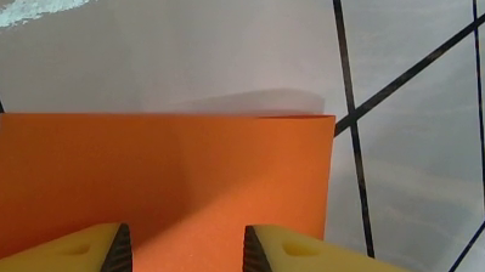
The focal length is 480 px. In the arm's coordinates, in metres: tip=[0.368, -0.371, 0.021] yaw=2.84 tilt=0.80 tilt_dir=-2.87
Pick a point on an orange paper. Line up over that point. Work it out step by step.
Orange paper: at (189, 177)
Where the gripper would land: (160, 232)
Offset right in the picture ≈ 0.007 m
Offset up in the picture ≈ 0.010 m
Picture right, in the arm's axes = (cos(yaw), sin(yaw)) = (cos(2.84), sin(2.84)) = (-0.955, 0.297)
Picture up, in the arm's axes = (-sin(yaw), cos(yaw)) = (-0.297, -0.955)
Move = offset right × picture right + offset up × picture up = 0.007 × (-0.955, 0.297) + 0.010 × (-0.297, -0.955) = (-0.010, -0.007) m
Goal = tip + move = (0.368, -0.371) + (-0.010, -0.007) = (0.358, -0.378) m
Distance to move = √((-0.010)² + (-0.007)²) = 0.012 m
Lined up to begin with (within 0.02 m)? 0.012 < 0.02, so yes
